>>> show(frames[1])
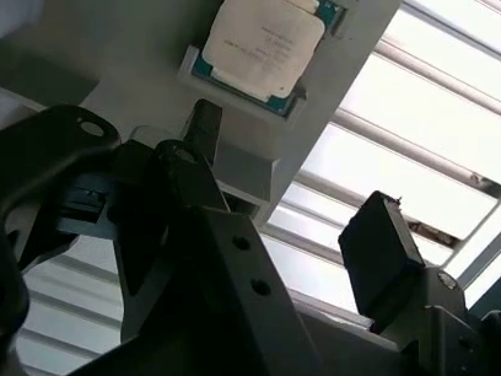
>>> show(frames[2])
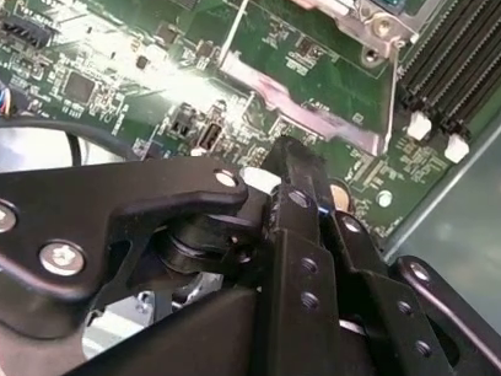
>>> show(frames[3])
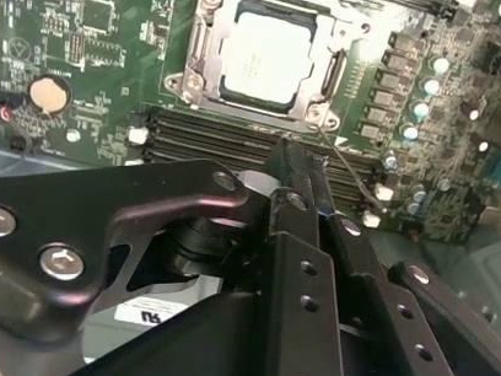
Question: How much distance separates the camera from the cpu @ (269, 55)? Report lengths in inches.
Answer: 10.3 inches

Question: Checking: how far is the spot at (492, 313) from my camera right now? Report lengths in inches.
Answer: 9.5 inches

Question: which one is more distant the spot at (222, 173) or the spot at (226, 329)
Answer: the spot at (222, 173)

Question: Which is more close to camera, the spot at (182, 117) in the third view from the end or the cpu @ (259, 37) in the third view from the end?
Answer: the cpu @ (259, 37) in the third view from the end

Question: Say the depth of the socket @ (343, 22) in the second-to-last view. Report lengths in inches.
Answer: 7.5 inches

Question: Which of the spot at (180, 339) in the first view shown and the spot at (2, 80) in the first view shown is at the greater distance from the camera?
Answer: the spot at (2, 80) in the first view shown

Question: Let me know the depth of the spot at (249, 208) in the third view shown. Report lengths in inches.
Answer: 4.7 inches

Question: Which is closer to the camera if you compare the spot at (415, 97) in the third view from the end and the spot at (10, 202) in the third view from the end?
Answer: the spot at (10, 202) in the third view from the end

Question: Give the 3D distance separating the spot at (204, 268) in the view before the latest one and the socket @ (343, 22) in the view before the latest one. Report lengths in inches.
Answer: 4.9 inches

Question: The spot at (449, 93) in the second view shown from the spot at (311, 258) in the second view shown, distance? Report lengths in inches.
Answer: 5.7 inches

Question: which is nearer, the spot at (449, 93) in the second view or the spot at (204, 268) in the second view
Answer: the spot at (204, 268) in the second view

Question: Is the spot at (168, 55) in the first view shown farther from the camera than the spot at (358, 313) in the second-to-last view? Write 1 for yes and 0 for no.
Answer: 1

